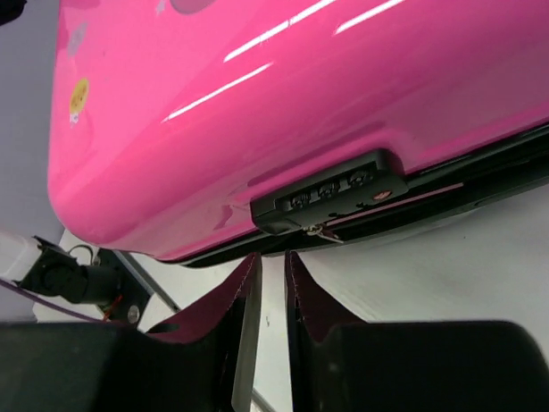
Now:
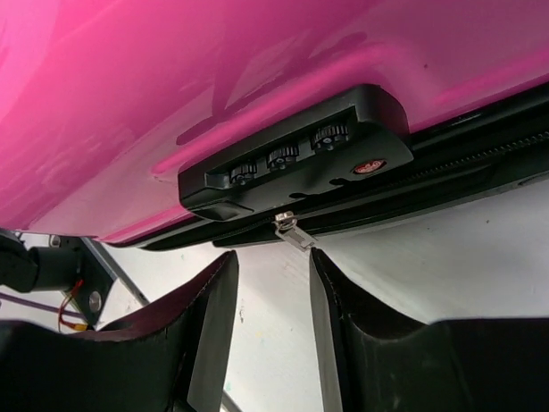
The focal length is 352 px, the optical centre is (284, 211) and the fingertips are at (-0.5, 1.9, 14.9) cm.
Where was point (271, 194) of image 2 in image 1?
[317, 214]
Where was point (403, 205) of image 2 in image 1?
[401, 220]
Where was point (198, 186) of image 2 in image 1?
[268, 209]
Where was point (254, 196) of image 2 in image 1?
[305, 215]
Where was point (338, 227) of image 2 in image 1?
[358, 237]
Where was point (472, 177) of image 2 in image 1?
[444, 200]
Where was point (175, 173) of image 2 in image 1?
[247, 202]
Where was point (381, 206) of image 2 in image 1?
[389, 223]
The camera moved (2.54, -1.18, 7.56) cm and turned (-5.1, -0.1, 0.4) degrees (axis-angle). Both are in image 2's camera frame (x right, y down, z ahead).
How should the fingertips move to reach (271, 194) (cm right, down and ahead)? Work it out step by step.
In image 1: (317, 214)
Lens distortion: small
With the camera's turn undone = (317, 214) rotated by (5.1, 0.1, -0.4) degrees = (318, 182)
Disparity in x = 318 − 271 = 47 px
Pixels from centre = 318 − 284 = 34 px
Depth = (focal length × move right − pixels from centre × move ahead) / disparity = (352 × 2.54 − 34 × 7.56) / 47 = (894.08 − 257.04) / 47 = 637.04 / 47 = 13.6 cm
Right of the camera = (x − centre x) × depth / focal length = (271 − 284) × 13.6 / 352 = -0.5 cm
Down from the camera = (y − centre y) × depth / focal length = (194 − 211) × 13.6 / 352 = -0.7 cm
From the fingertips = (right, down, depth) − fingertips = (-0.5, -0.7, 13.6) − (-0.5, 1.9, 14.9) = (0.0, -2.6, -1.3) cm
Between the fingers? no
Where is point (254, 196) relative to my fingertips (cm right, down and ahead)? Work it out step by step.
In image 1: (305, 215)
Lens distortion: small
With the camera's turn undone = (305, 215) rotated by (5.1, 0.1, -0.4) degrees = (306, 183)
Disparity in x = 306 − 254 = 52 px
Pixels from centre = 306 − 284 = 22 px
Depth = (focal length × move right − pixels from centre × move ahead) / disparity = (352 × 2.54 − 22 × 7.56) / 52 = (894.08 − 166.32) / 52 = 727.76 / 52 = 14.0 cm
Right of the camera = (x − centre x) × depth / focal length = (254 − 284) × 14.0 / 352 = -1.2 cm
Down from the camera = (y − centre y) × depth / focal length = (196 − 211) × 14.0 / 352 = -0.6 cm
From the fingertips = (right, down, depth) − fingertips = (-1.2, -0.6, 14.0) − (-0.5, 1.9, 14.9) = (-0.7, -2.5, -0.9) cm
Between the fingers? no
